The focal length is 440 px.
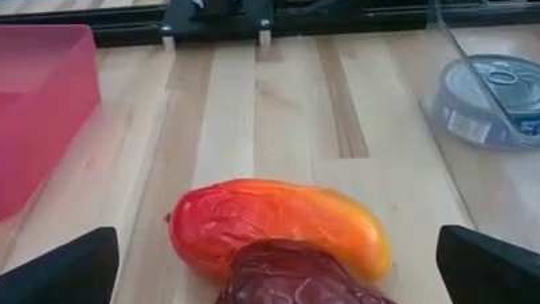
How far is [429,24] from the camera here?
495 millimetres

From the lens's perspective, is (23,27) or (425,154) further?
(23,27)

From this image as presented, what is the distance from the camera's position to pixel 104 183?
12.51 inches

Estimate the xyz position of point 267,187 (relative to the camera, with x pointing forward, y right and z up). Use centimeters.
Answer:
(23.8, -0.2, -2.0)

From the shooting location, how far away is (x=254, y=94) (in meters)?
0.405

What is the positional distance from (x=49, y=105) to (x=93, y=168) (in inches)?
2.25

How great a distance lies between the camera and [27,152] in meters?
0.296

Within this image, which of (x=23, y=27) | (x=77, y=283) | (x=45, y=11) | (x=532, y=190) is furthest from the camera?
(x=45, y=11)

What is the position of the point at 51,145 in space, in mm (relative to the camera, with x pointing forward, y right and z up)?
(327, -170, 5)

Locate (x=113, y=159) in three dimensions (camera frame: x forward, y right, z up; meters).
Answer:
(0.339, -0.125, -0.006)

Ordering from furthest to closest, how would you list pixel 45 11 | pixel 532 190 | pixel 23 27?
pixel 45 11 → pixel 23 27 → pixel 532 190

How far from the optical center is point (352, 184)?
12.14 inches

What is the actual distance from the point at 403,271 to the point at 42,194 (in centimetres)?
25.5

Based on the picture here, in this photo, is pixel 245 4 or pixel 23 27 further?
pixel 245 4

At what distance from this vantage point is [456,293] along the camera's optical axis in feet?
0.332

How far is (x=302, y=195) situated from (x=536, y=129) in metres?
0.197

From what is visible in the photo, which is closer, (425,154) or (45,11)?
(425,154)

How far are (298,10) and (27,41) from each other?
0.281 m

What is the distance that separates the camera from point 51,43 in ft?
1.291

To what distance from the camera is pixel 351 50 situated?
465mm

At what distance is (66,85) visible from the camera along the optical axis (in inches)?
13.40

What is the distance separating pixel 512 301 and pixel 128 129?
0.335m

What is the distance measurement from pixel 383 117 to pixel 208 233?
20.5 cm
